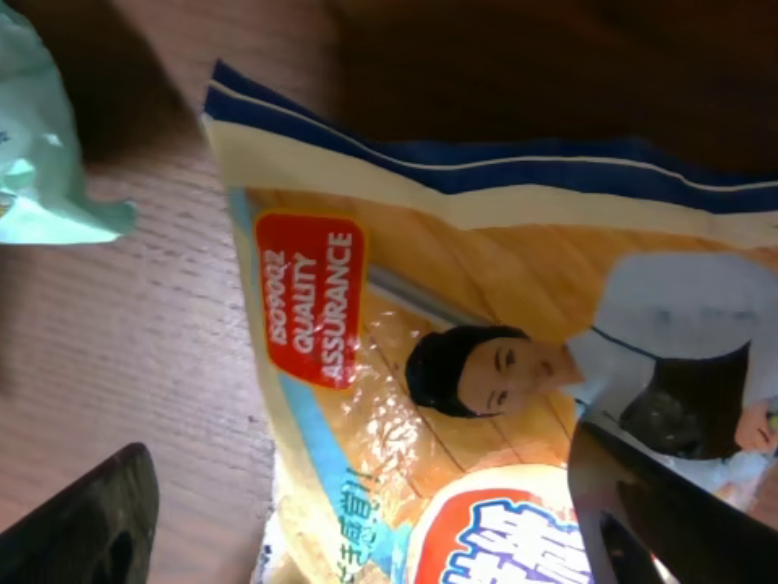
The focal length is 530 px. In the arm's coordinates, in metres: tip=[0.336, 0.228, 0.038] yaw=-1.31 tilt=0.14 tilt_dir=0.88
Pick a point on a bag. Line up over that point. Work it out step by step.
Bag: pixel (506, 289)
Going straight down, the gripper lands at: (347, 483)
Gap right in the picture ≈ 0.025 m
Gap up in the picture ≈ 0.037 m
Picture right, in the arm's axes = (cos(yaw), sin(yaw)) = (cos(-1.31), sin(-1.31)) = (0.258, -0.966)
Picture up, in the arm's axes = (-sin(yaw), cos(yaw)) = (0.966, 0.258)
Move = gap right × picture right + gap up × picture up = 0.025 × (0.258, -0.966) + 0.037 × (0.966, 0.258) = (0.042, -0.015) m
Goal = tip + move = (0.336, 0.228) + (0.042, -0.015) = (0.378, 0.213) m
Length of the move = √(0.042² + (-0.015)²) = 0.045 m
Lined up before the move (within 0.02 m)? 0.045 ≥ 0.02, so no
